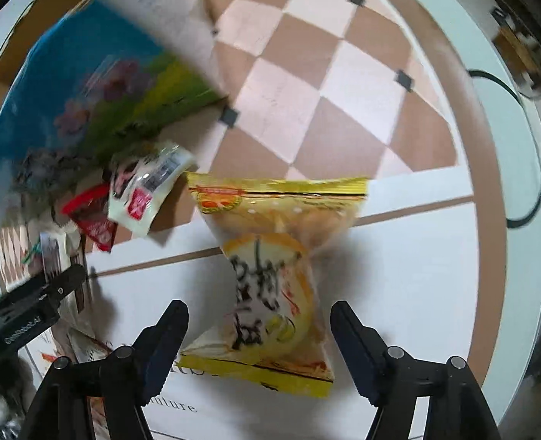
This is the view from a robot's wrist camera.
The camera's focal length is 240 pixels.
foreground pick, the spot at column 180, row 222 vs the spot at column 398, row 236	the spot at column 398, row 236
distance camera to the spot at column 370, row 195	13.7 cm
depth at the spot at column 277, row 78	14.2 cm
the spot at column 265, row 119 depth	14.5 cm
